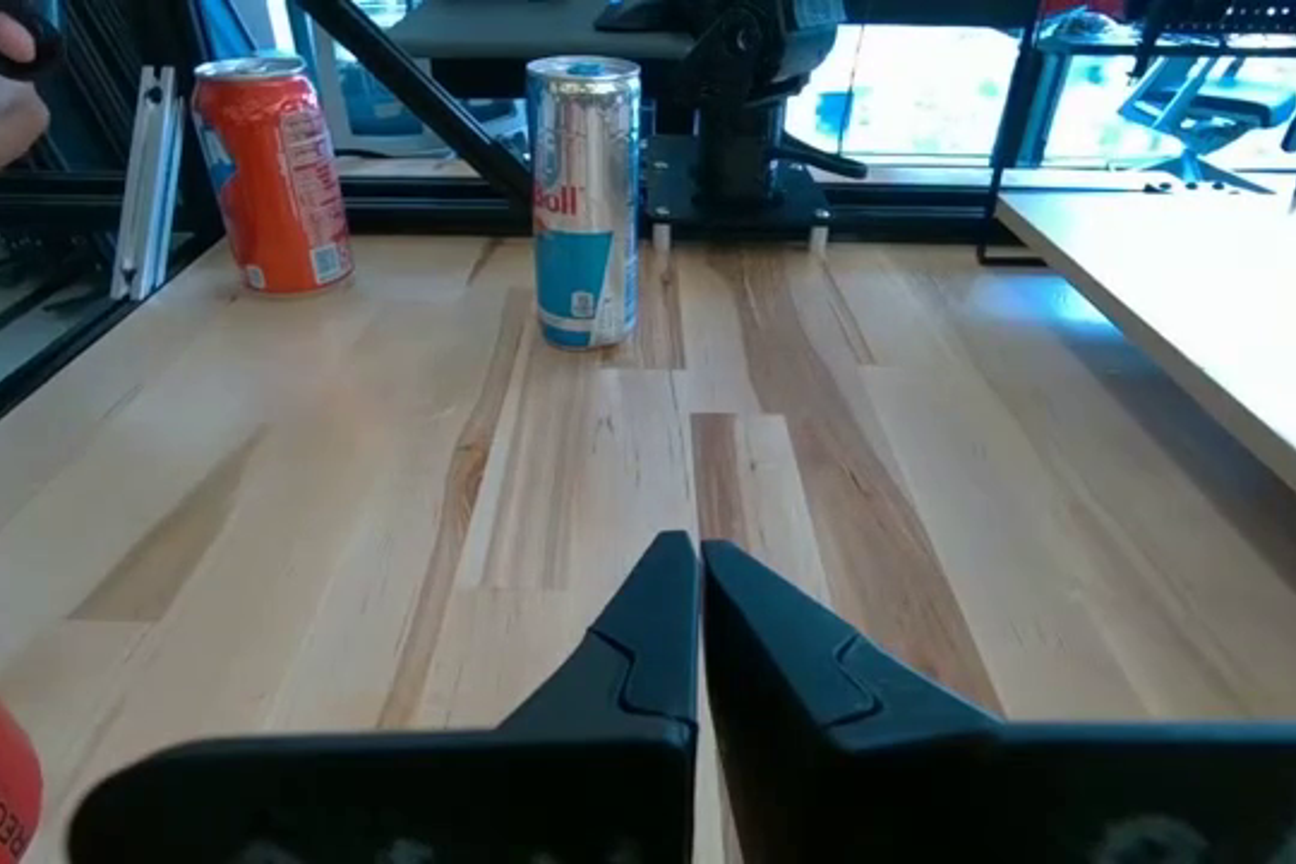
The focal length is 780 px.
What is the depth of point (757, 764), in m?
0.075
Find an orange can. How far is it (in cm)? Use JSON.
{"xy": [270, 176], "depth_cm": 41.1}
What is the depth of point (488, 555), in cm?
28.6
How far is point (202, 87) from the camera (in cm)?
39.5
